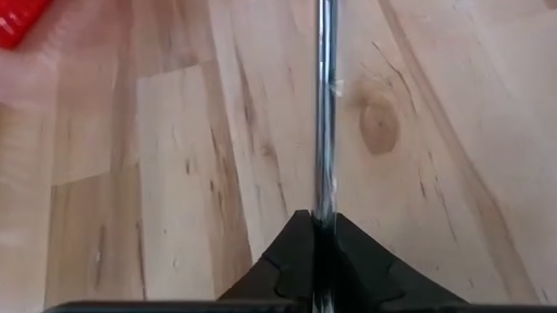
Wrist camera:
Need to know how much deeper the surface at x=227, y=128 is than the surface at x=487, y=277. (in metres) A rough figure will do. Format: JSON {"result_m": 0.04}
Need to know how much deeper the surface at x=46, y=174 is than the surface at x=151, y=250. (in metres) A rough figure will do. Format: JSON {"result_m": 0.02}
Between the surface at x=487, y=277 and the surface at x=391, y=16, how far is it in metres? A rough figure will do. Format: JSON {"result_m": 0.13}
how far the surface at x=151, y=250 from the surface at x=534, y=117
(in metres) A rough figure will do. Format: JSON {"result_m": 0.17}
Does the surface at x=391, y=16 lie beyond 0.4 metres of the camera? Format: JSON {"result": false}
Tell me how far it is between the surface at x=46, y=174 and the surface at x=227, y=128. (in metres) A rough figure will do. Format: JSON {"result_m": 0.09}
